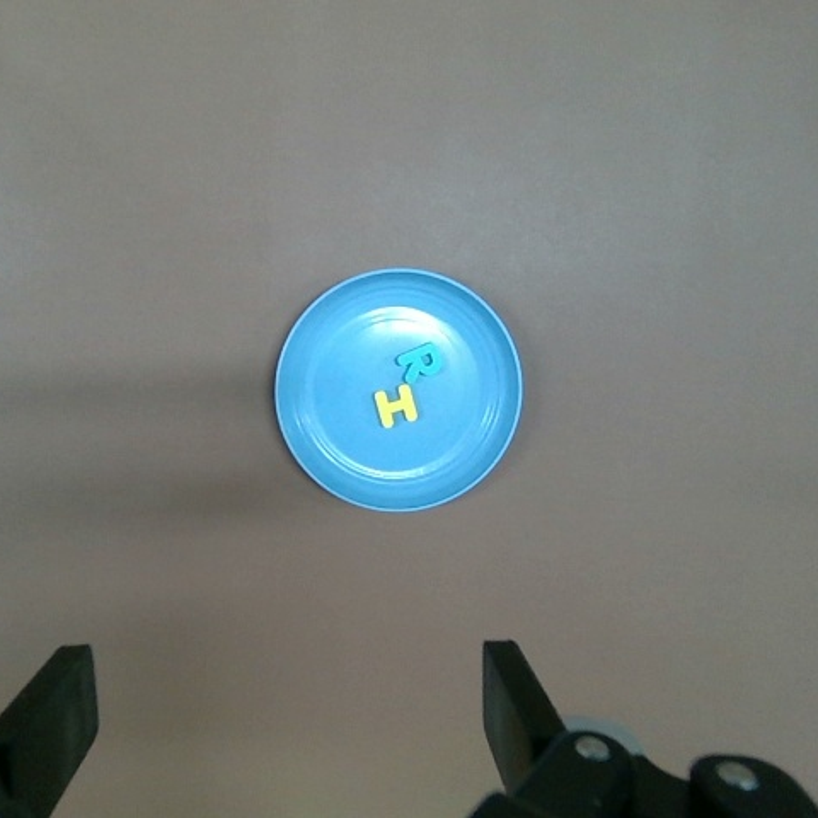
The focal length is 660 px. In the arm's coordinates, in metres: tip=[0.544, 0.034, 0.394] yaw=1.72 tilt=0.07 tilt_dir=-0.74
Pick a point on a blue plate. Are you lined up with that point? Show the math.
Blue plate: at (333, 454)
Spot straight below the gripper: (343, 407)
Offset right in the picture ≈ -0.009 m
Offset up in the picture ≈ -0.039 m
Picture right, in the arm's axes = (cos(yaw), sin(yaw)) = (cos(1.72), sin(1.72)) = (-0.149, 0.989)
Picture up, in the arm's axes = (-sin(yaw), cos(yaw)) = (-0.989, -0.149)
Move = offset right × picture right + offset up × picture up = -0.009 × (-0.149, 0.989) + (-0.039) × (-0.989, -0.149) = (0.040, -0.003) m
New position = tip + move = (0.544, 0.034) + (0.040, -0.003) = (0.584, 0.031) m
Length of the move = √(0.040² + (-0.003)²) = 0.040 m
Lined up (within 0.02 m)? 0.040 ≥ 0.02, so no
